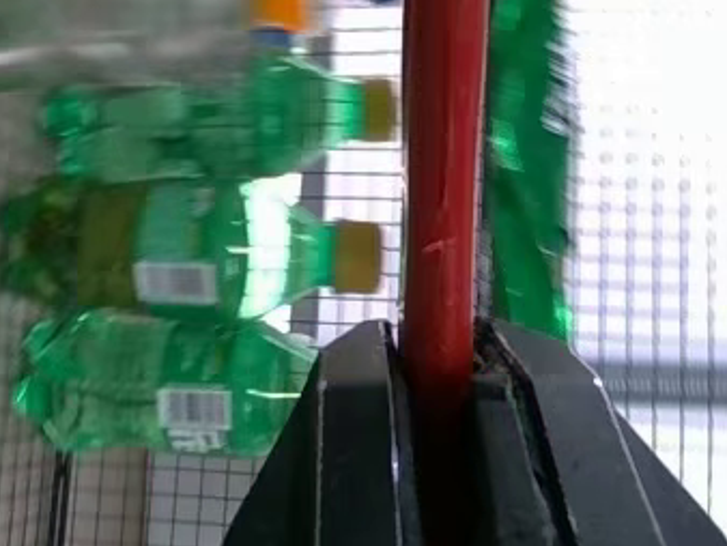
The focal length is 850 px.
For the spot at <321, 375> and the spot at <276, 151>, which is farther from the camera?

The spot at <276, 151>.

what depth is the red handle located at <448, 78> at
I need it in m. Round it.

0.08 m.

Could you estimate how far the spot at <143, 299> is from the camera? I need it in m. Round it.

0.34 m.

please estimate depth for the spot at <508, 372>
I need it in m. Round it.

0.08 m.

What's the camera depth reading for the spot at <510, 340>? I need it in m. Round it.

0.09 m.

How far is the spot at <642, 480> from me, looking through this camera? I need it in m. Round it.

0.07 m.

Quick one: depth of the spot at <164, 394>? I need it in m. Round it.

0.36 m.

